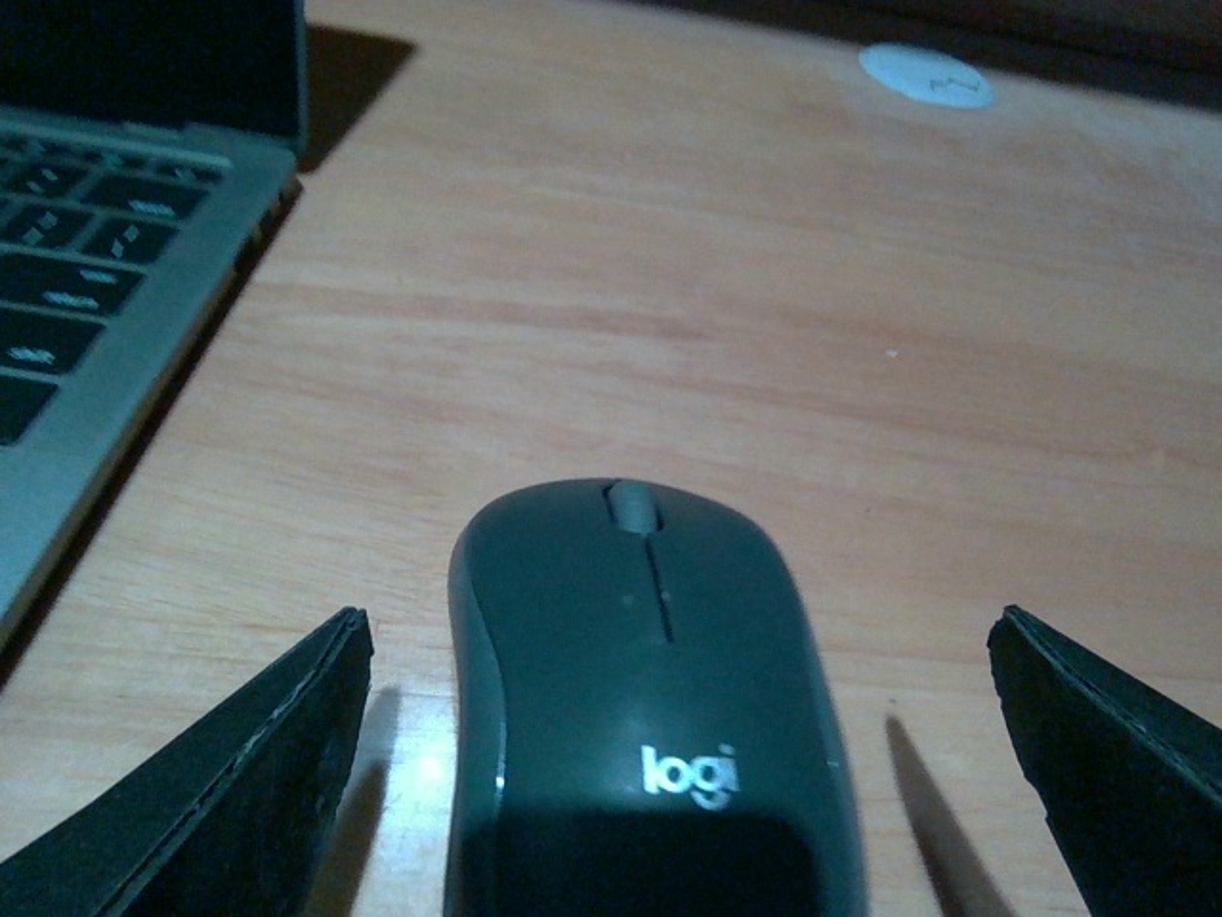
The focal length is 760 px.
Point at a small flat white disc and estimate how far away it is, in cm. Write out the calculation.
Pixel: (927, 73)
Edge pixels: (857, 59), (994, 94)
Apparent size = √((994 - 857)² + (94 - 59)²) = 141 px
True size ≈ 7.0 cm
Depth = focal length · true size / apparent size = 760 · 7.0 / 141 = 37.7 cm
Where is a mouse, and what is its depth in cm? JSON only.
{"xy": [650, 709], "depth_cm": 9.4}
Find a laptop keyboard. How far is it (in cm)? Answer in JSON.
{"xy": [86, 308], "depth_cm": 16.2}
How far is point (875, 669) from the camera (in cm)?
15.0
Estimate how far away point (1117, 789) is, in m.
0.08
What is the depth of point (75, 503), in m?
0.13
